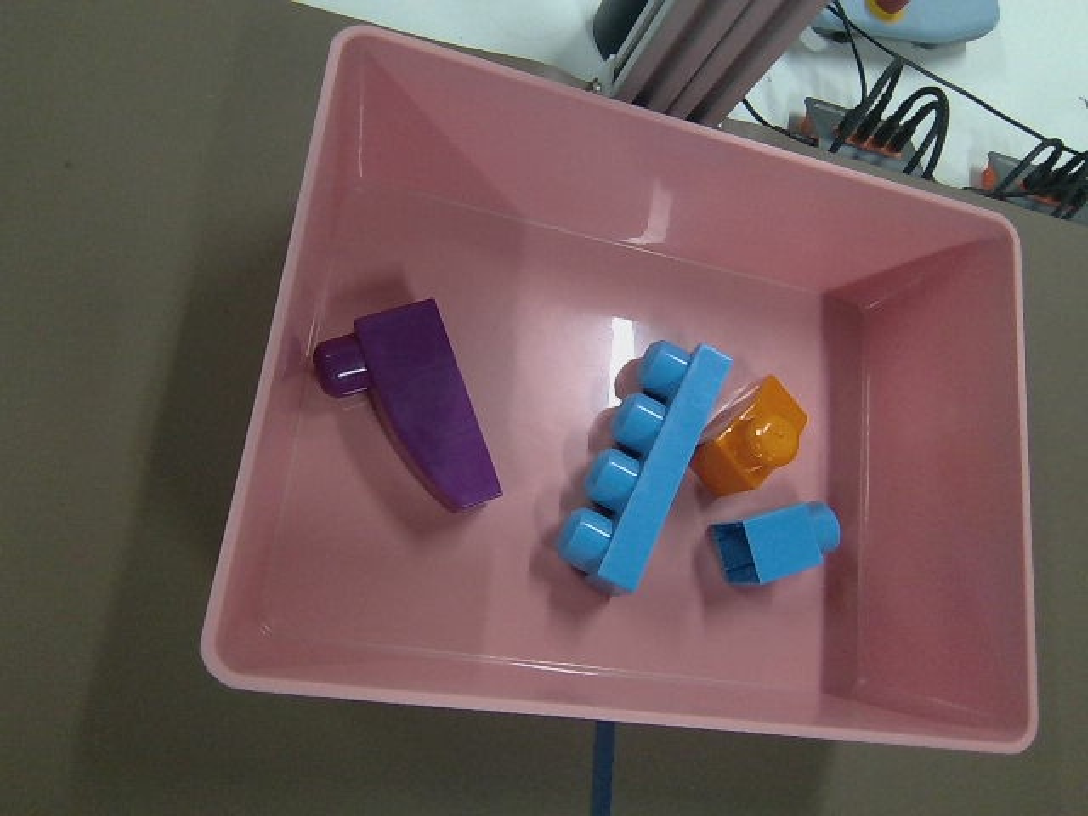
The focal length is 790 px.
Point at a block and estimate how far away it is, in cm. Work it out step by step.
Pixel: (633, 483)
Opposite edges: (590, 581), (686, 352)
Apparent span = sqrt((686 - 590)^2 + (581 - 352)^2) = 248 px
True span: about 12.1 cm
Depth = focal length * true span / apparent span = 790 * 12.1 / 248 = 38.5 cm
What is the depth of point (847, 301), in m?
0.457
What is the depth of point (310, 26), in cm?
40.4
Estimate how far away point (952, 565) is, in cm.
36.7
